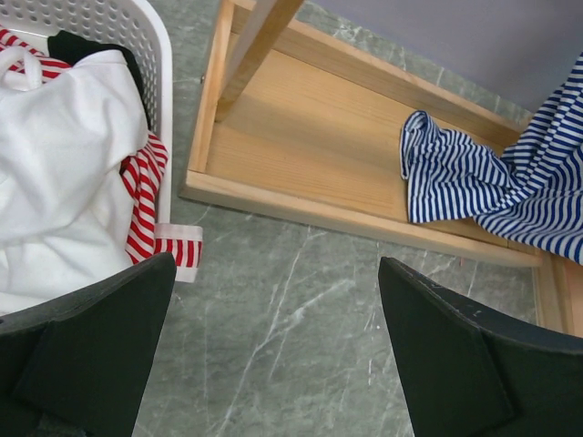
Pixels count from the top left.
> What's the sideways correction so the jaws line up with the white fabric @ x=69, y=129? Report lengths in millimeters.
left: 117 millimeters
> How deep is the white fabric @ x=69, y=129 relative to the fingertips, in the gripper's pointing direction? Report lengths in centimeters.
7.9 centimeters
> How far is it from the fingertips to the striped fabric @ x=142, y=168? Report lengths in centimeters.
15.2 centimeters
